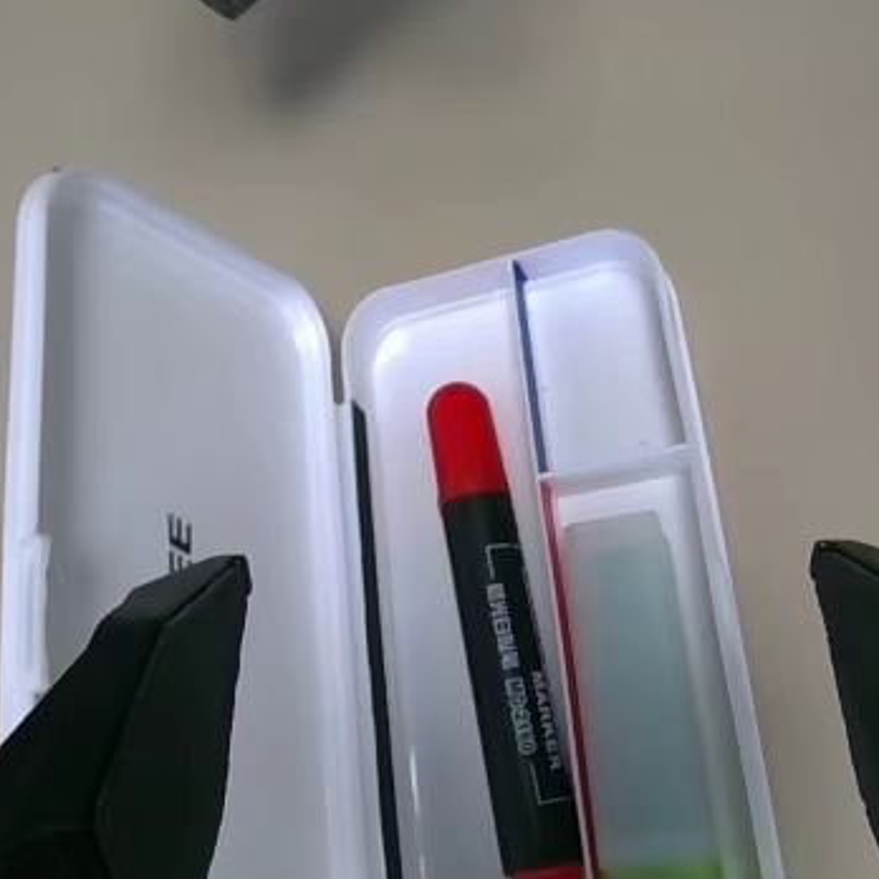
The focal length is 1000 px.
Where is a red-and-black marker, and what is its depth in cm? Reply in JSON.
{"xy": [526, 764], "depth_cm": 21.8}
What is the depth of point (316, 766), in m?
0.228
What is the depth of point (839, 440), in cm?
23.2
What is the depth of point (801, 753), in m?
0.217
